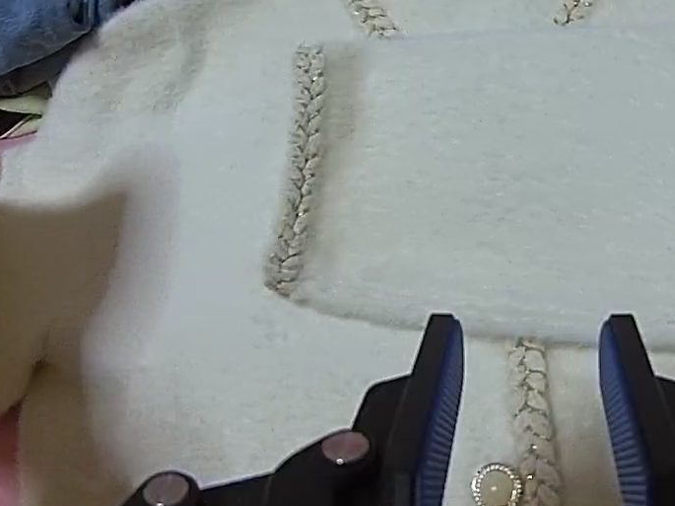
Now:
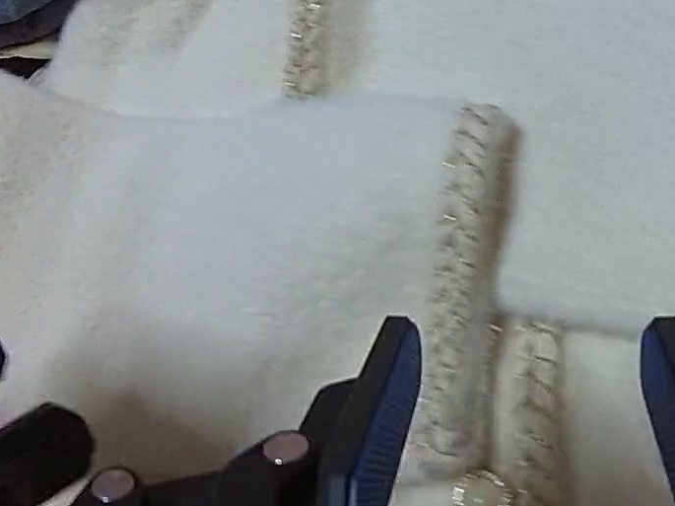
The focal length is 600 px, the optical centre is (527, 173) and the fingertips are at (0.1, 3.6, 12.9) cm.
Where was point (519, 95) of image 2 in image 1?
[502, 159]
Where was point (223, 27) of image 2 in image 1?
[218, 91]
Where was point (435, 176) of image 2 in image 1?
[435, 225]
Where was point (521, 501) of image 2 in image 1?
[530, 485]
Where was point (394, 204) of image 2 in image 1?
[400, 248]
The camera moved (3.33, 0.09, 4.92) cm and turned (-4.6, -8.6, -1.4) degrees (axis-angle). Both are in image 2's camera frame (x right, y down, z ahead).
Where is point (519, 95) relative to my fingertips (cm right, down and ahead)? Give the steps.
Same point in image 1: (502, 159)
Lens distortion: small
Without the rotation = (502, 159) rotated by (4.6, 8.6, 1.4) degrees = (593, 111)
Parallax in x = 593 - 519 = 74 px
Pixels from centre = 593 - 527 = 66 px
Depth = (focal length * move right - pixels from centre * move ahead) / parallax = (600 * 3.33 - 66 * 4.92) / 74 = (1998 - 324.72) / 74 = 1673.28 / 74 = 22.6 cm
Right of the camera = (x - centre x) * depth / focal length = (519 - 527) * 22.6 / 600 = -0.3 cm
Down from the camera = (y - centre y) * depth / focal length = (95 - 173) * 22.6 / 600 = -2.9 cm
From the fingertips = (right, down, depth) - fingertips = (-0.3, -2.9, 22.6) - (0.1, 3.6, 12.9) = (-0.4, -6.5, 9.7) cm
Would the fingertips close on that exact spot? no
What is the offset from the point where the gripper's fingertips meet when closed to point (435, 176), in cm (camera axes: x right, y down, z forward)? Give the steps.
Same point in image 1: (435, 225)
Lens distortion: small
Without the rotation = (435, 225) rotated by (4.6, 8.6, 1.4) degrees = (525, 175)
Parallax in x = 525 - 435 = 90 px
Pixels from centre = 525 - 527 = -2 px
Depth = (focal length * move right - pixels from centre * move ahead) / parallax = (600 * 3.33 - (-2) * 4.92) / 90 = (1998 - (-9.84)) / 90 = 2007.84 / 90 = 22.3 cm
Right of the camera = (x - centre x) * depth / focal length = (435 - 527) * 22.3 / 600 = -3.4 cm
Down from the camera = (y - centre y) * depth / focal length = (176 - 173) * 22.3 / 600 = 0.1 cm
From the fingertips = (right, down, depth) - fingertips = (-3.4, 0.1, 22.3) - (0.1, 3.6, 12.9) = (-3.5, -3.5, 9.4) cm
Would the fingertips close on that exact spot? no
